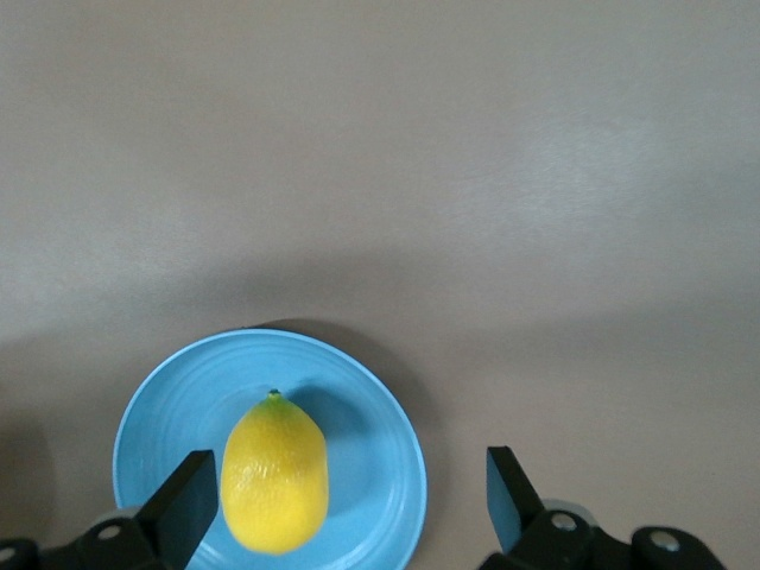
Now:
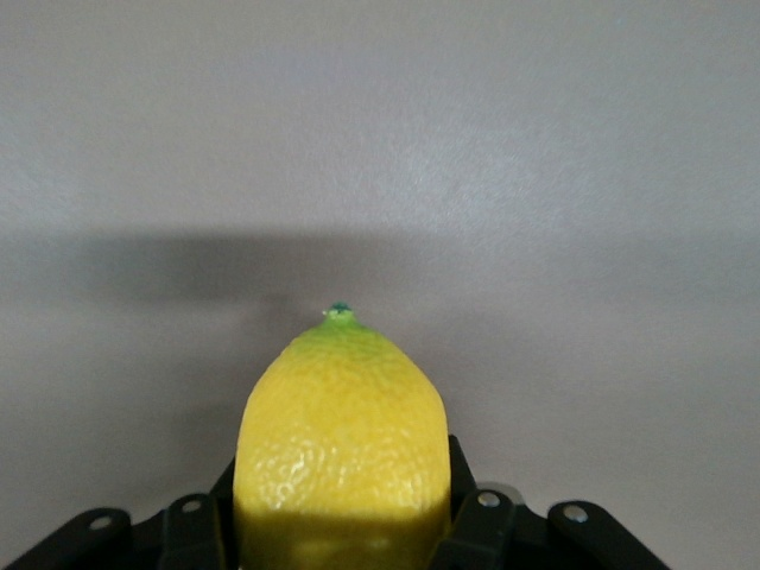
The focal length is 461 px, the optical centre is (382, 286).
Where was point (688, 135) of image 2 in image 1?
out of view
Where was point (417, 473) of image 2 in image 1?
moved
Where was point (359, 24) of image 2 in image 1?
out of view
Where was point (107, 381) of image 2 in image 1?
[688, 417]
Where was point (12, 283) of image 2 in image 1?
[623, 363]
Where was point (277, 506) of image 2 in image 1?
moved
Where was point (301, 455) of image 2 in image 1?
moved
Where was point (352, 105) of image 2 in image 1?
out of view
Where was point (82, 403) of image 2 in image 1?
[672, 433]
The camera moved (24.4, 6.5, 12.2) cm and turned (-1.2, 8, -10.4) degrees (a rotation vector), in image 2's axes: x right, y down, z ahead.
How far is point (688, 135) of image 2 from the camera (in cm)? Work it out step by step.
Same point in image 1: out of view, so can't triangulate
Depth ≈ 18.3 cm
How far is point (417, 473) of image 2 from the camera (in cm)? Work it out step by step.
Same point in image 1: it moved, so can't triangulate
Depth ≈ 10.5 cm
